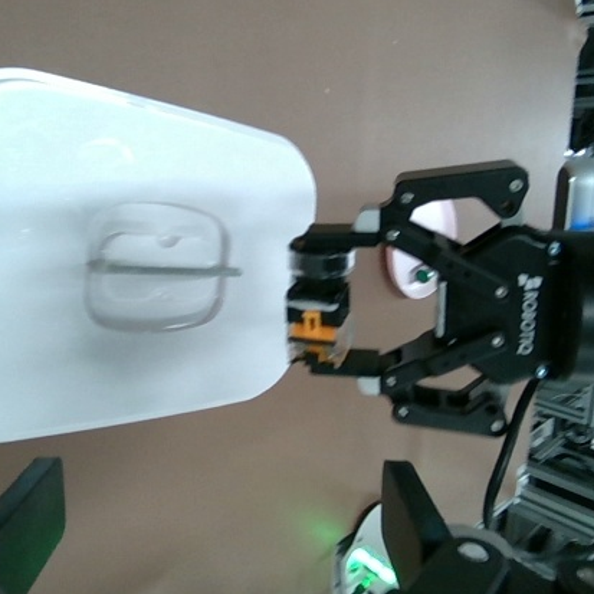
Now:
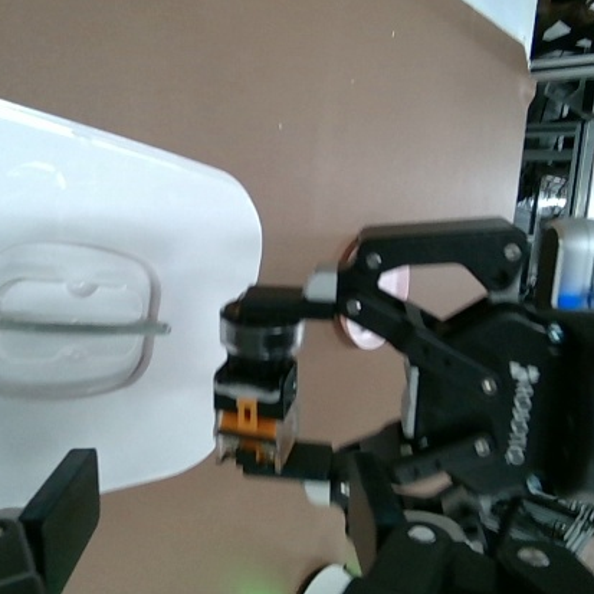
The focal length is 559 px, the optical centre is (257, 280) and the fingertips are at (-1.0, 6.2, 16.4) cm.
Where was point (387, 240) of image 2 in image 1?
[416, 180]
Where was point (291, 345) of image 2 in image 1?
[344, 269]
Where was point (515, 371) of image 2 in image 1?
[523, 280]
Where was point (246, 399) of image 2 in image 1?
[311, 311]
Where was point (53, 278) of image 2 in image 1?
[145, 232]
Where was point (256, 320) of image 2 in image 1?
[317, 249]
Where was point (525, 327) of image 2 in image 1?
[528, 244]
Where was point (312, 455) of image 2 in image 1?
[364, 357]
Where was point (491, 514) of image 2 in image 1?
[508, 397]
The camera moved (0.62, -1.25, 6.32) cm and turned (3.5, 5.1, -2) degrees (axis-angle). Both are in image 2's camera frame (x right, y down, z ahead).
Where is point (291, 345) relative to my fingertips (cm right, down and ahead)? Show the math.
Match in image 1: (344, 269)
Lens distortion: small
Corrected for the turn = (344, 269) rotated by (-3.5, -5.1, 2) degrees = (293, 305)
Parallax in y = 305 − 345 = -40 px
Pixels from centre = 305 − 280 = 25 px
Depth = (focal length × move down − pixels from centre × move ahead) ÷ parallax = (559 × (-1.25) − 25 × 6.32) ÷ (-40) = (-698.75 − 158) ÷ (-40) = -856.75 ÷ (-40) = 21.4 cm
Right of the camera = (x − centre x) × depth ÷ focal length = (291 − 257) × 21.4 ÷ 559 = 1.3 cm
Down from the camera = (y − centre y) × depth ÷ focal length = (345 − 280) × 21.4 ÷ 559 = 2.5 cm
Offset = (right, down, depth) − fingertips = (1.3, 2.5, 21.4) − (-1.0, 6.2, 16.4) = (2.3, -3.7, 5.0) cm
Would the fingertips close on that exact spot? no
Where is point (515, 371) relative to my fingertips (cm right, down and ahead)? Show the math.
Match in image 1: (523, 280)
Lens distortion: small
Corrected for the turn = (523, 280) rotated by (-3.5, -5.1, 2) degrees = (464, 322)
Parallax in x = 464 − 515 = -51 px
Pixels from centre = 464 − 257 = 207 px
Depth = (focal length × move right − pixels from centre × move ahead) ÷ parallax = (559 × 0.62 − 207 × 6.32) ÷ (-51) = (346.58 − 1308.24) ÷ (-51) = -961.66 ÷ (-51) = 18.9 cm
Right of the camera = (x − centre x) × depth ÷ focal length = (515 − 257) × 18.9 ÷ 559 = 8.7 cm
Down from the camera = (y − centre y) × depth ÷ focal length = (371 − 280) × 18.9 ÷ 559 = 3.1 cm
Offset = (right, down, depth) − fingertips = (8.7, 3.1, 18.9) − (-1.0, 6.2, 16.4) = (9.7, -3.1, 2.5) cm
Would the fingertips close on that exact spot? no
